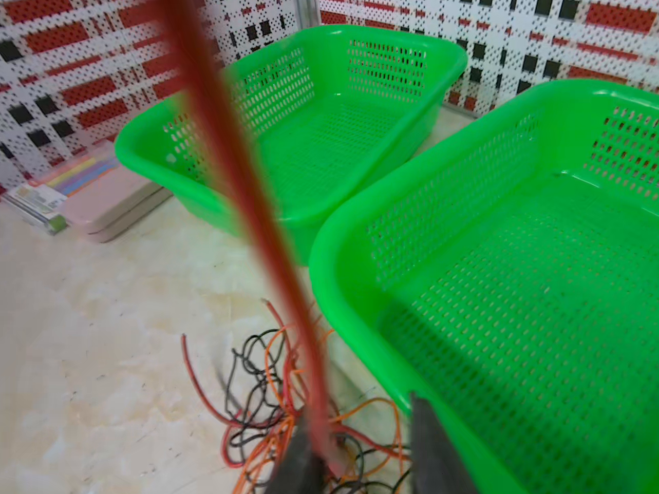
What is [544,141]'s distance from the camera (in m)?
0.36

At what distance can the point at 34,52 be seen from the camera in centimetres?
48.9

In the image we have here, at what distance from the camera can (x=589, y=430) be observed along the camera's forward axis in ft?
0.71

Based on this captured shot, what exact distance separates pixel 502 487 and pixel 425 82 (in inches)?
18.49

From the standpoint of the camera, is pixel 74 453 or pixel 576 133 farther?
pixel 576 133

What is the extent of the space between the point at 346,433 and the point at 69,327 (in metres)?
0.27

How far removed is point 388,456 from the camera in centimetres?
23.3

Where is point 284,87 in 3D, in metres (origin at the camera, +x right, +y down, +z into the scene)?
(-0.064, -0.221, 0.514)

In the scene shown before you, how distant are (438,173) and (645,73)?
0.31 meters

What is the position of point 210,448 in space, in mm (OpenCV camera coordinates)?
(-81, 132, 257)

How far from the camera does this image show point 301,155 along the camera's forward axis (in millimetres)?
474

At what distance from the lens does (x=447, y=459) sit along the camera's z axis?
0.231ft

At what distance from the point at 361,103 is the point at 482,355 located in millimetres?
411

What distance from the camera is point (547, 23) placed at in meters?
0.41

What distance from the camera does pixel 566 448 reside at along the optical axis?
214mm

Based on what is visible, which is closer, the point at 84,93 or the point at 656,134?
the point at 656,134

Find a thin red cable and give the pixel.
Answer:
(265, 247)

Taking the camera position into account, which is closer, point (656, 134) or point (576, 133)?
point (656, 134)
